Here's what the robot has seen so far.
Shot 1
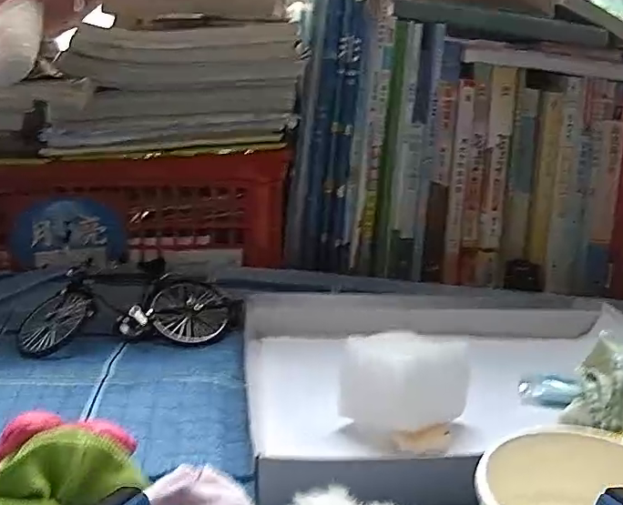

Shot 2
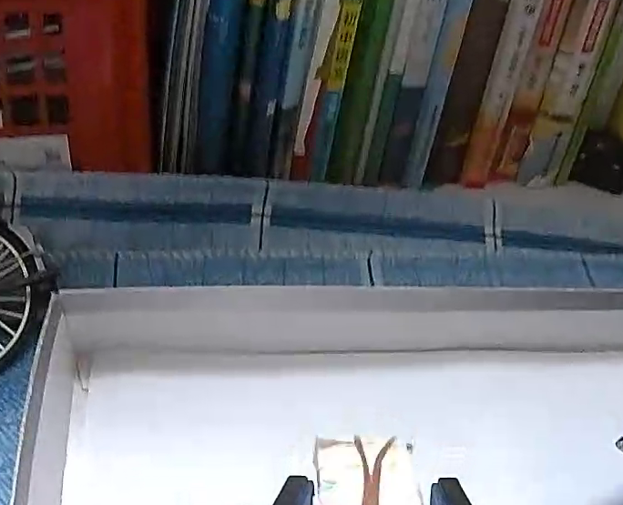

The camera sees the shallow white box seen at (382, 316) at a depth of twenty-four centimetres.
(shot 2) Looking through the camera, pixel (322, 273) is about twenty-eight centimetres away.
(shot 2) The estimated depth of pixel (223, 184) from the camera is twenty-eight centimetres.
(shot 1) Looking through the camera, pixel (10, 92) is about forty-eight centimetres away.
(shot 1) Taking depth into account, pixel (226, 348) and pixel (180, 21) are twenty-seven centimetres apart.
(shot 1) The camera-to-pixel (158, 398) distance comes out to forty-one centimetres.
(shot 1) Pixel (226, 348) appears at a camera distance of fifty centimetres.
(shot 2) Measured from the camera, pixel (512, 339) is twenty-six centimetres away.
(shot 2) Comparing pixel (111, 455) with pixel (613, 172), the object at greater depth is pixel (613, 172).
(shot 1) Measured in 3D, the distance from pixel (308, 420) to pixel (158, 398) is nine centimetres.
